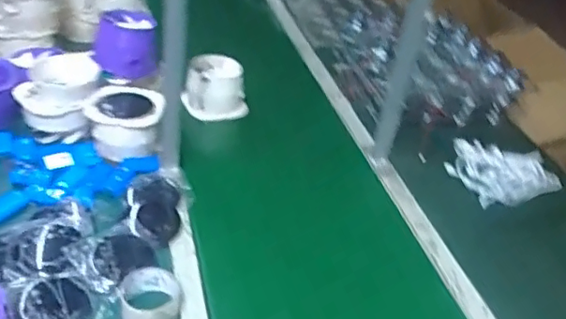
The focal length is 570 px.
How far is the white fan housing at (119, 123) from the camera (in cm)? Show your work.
Edge pixels: (82, 108), (165, 108)
Actual span ≈ 16.5 cm
Span in pixels = 165 - 82 = 83 px
Distance = focal length × actual span / span in pixels = 570 × 16.5 / 83 = 113.3 cm
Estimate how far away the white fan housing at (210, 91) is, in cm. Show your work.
Edge pixels: (180, 95), (245, 95)
Actual span ≈ 15.4 cm
Span in pixels = 245 - 180 = 65 px
Distance = focal length × actual span / span in pixels = 570 × 15.4 / 65 = 135.0 cm
